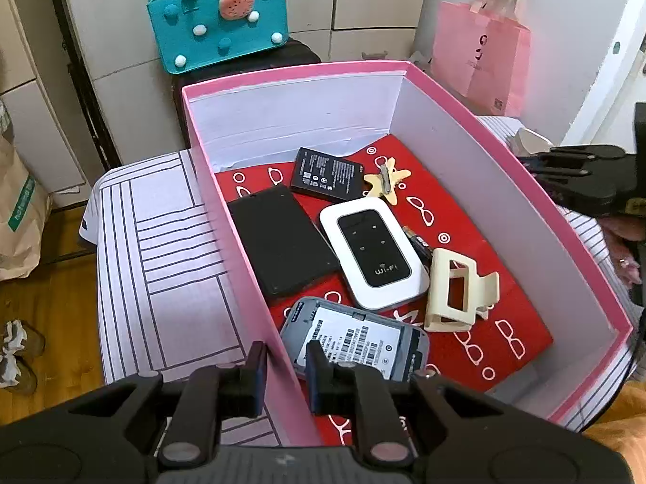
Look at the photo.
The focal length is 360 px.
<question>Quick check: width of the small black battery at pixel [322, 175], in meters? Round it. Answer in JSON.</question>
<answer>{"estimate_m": 0.07}</answer>
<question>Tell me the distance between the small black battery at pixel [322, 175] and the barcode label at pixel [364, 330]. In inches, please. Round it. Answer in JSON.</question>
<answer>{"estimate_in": 6}</answer>
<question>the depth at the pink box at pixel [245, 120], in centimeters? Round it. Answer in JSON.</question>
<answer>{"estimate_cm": 28}</answer>
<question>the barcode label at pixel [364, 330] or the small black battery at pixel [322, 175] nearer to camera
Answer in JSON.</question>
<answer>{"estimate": "barcode label"}</answer>
